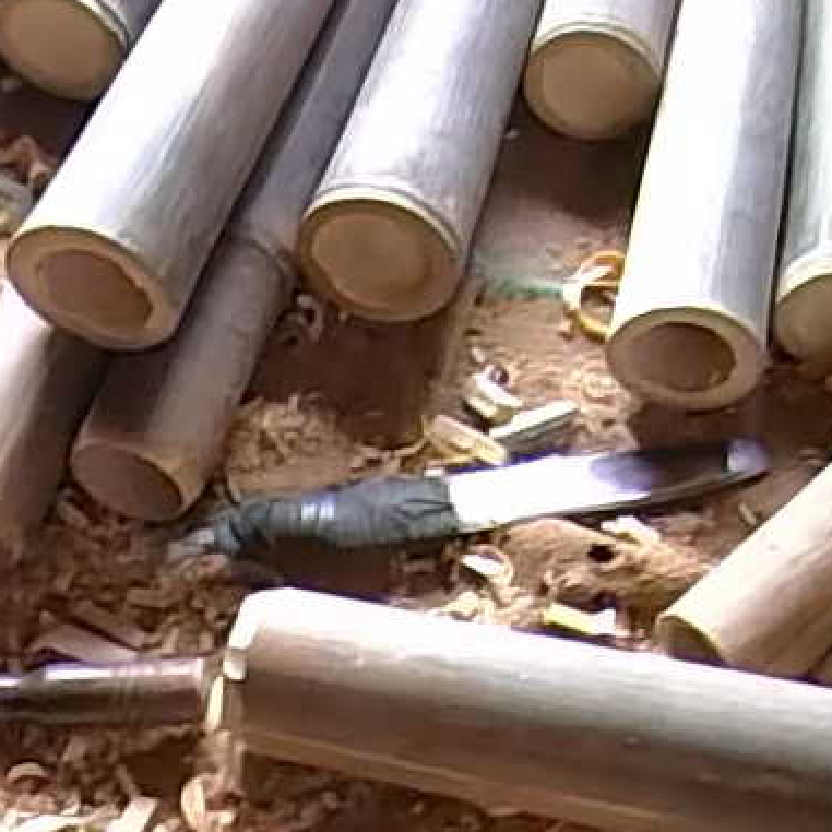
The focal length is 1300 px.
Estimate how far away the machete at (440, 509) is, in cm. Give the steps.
Endpoints: (183, 541), (768, 462)
True size ~ 26.9 cm
Size in pixels = sqrt((768 - 183)**2 + (541 - 462)**2) = 590 px
Depth = focal length * true size / size in pixels = 1300 * 26.9 / 590 = 59.3 cm
